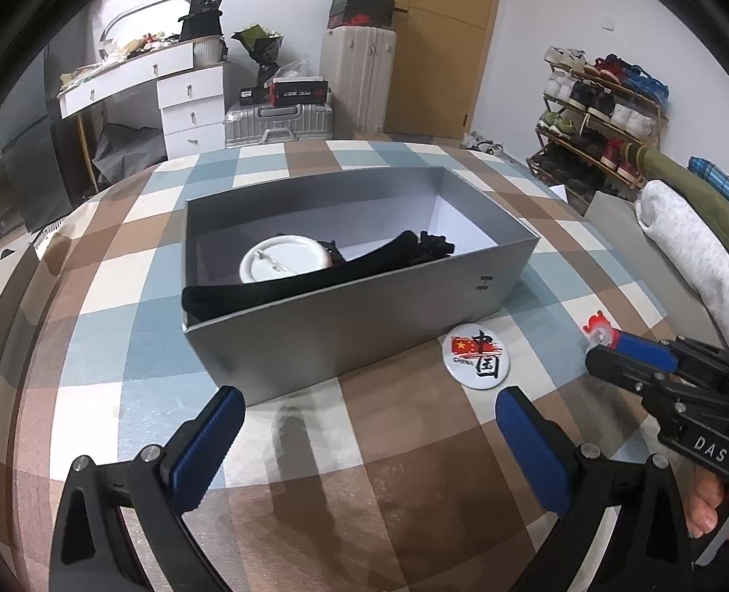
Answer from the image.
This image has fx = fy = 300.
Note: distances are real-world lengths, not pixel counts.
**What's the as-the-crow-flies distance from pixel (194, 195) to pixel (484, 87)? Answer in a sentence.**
My estimate is 2.32m.

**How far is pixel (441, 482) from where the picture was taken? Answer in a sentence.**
That's 0.11m.

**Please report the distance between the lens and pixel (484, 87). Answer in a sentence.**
Pixel (484, 87) sits about 1.69m away.

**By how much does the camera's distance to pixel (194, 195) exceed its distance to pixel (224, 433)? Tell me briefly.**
About 0.18m further away.

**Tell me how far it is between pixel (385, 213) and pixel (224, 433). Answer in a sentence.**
I get 0.17m.

